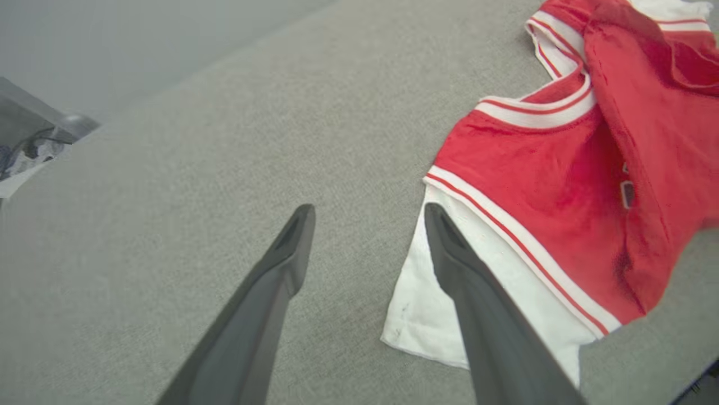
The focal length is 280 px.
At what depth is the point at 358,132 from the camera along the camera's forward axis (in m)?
0.247

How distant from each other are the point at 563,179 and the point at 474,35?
0.174 metres

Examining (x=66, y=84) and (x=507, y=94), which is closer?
(x=507, y=94)

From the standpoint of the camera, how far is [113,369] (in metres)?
0.199

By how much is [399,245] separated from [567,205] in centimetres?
13.1

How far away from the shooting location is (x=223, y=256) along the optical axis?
0.219 m

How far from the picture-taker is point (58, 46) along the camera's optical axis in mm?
397

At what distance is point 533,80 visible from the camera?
9.81 inches

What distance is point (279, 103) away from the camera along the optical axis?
0.272 meters

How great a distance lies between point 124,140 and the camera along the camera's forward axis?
28.7 cm

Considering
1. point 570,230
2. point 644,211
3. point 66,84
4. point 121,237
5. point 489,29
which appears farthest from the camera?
point 66,84

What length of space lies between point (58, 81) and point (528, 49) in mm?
699

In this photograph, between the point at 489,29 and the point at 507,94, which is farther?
the point at 489,29

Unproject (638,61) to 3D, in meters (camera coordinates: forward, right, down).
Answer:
(0.223, 0.243, -0.115)

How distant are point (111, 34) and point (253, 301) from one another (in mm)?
588

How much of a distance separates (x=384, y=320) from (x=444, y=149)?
0.459 ft

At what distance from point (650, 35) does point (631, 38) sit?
17 mm

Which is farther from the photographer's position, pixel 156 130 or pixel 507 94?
pixel 156 130

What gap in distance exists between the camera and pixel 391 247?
0.208m

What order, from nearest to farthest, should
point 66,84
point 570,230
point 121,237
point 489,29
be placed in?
point 570,230 < point 121,237 < point 489,29 < point 66,84

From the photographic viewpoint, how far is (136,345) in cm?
20.3

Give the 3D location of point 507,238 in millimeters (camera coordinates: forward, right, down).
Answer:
(197, 108, 33)

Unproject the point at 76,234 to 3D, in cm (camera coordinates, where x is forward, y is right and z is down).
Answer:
(24.7, -26.6, 3.9)
